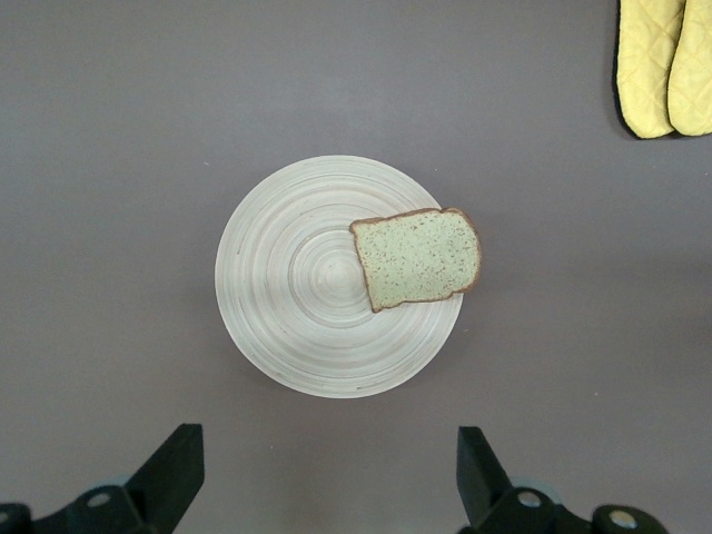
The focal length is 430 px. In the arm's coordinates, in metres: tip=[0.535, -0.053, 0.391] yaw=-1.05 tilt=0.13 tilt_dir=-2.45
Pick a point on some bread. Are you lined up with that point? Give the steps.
Bread: pixel (417, 258)
Going straight down, the gripper lands at: (344, 256)
Offset right in the picture ≈ 0.087 m
Offset up in the picture ≈ 0.002 m
Picture right, in the arm's axes = (cos(yaw), sin(yaw)) = (cos(-1.05), sin(-1.05)) = (0.498, -0.867)
Picture up, in the arm's axes = (-sin(yaw), cos(yaw)) = (0.867, 0.498)
Move = offset right × picture right + offset up × picture up = 0.087 × (0.498, -0.867) + 0.002 × (0.867, 0.498) = (0.045, -0.074) m
Goal = tip + move = (0.535, -0.053) + (0.045, -0.074) = (0.580, -0.127) m
Distance to move = √(0.045² + (-0.074)²) = 0.087 m
Lined up (within 0.02 m)? 0.087 ≥ 0.02, so no
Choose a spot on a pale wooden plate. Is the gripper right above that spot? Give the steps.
Pale wooden plate: pixel (284, 278)
Going straight down, the gripper lands at: (344, 256)
Offset right in the picture ≈ -0.076 m
Offset up in the picture ≈ -0.026 m
Picture right, in the arm's axes = (cos(yaw), sin(yaw)) = (cos(-1.05), sin(-1.05)) = (0.498, -0.867)
Picture up, in the arm's axes = (-sin(yaw), cos(yaw)) = (0.867, 0.498)
Move = offset right × picture right + offset up × picture up = -0.076 × (0.498, -0.867) + (-0.026) × (0.867, 0.498) = (-0.060, 0.053) m
Goal = tip + move = (0.535, -0.053) + (-0.060, 0.053) = (0.475, 0.000) m
Distance to move = √((-0.060)² + 0.053²) = 0.080 m
Lined up (within 0.02 m)? 0.080 ≥ 0.02, so no
